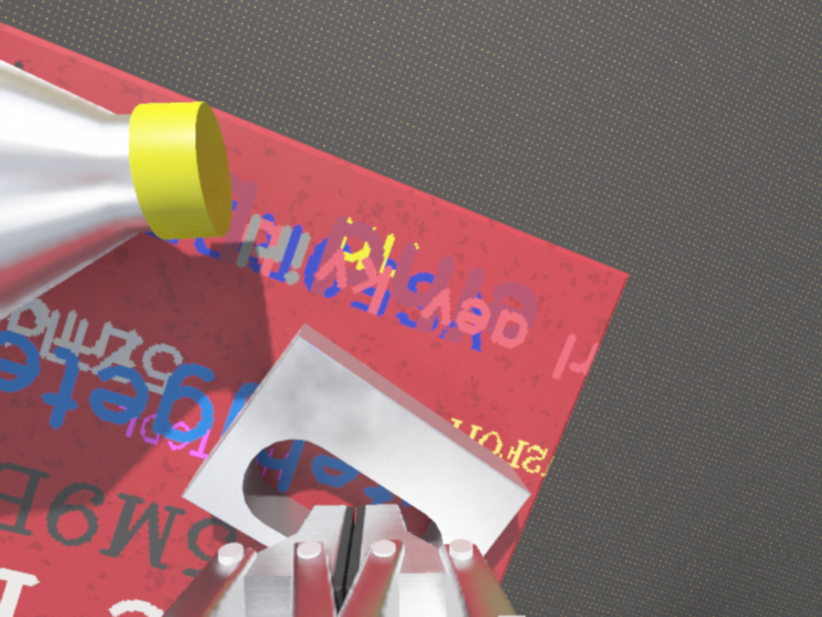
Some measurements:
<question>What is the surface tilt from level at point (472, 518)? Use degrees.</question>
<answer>approx. 0 degrees</answer>
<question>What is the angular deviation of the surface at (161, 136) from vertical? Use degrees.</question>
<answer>approx. 68 degrees</answer>
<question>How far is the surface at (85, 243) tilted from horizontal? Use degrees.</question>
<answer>approx. 66 degrees</answer>
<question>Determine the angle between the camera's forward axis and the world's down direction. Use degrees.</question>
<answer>approx. 11 degrees</answer>
